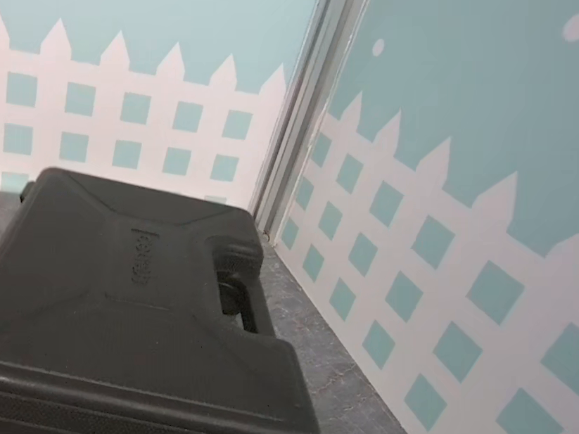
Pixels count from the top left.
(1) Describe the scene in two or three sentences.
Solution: A dark plastic carrying case with a built-in handle lies on a dark grey, stone-like surface. Behind it and to the right are teal panels printed with a white picket fence pattern, meeting at a corner with a metallic-looking vertical strip.
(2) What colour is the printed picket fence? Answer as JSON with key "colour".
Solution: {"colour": "white"}
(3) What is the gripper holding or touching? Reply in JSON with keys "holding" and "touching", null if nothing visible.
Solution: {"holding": null, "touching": null}
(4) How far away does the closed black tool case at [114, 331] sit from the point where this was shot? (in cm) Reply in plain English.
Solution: I'd say 23.1 cm.
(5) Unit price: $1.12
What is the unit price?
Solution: The unit price is $1.12.
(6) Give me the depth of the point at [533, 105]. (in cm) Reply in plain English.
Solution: Around 36.1 cm.
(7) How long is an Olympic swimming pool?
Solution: An Olympic swimming pool is 50 metres long.
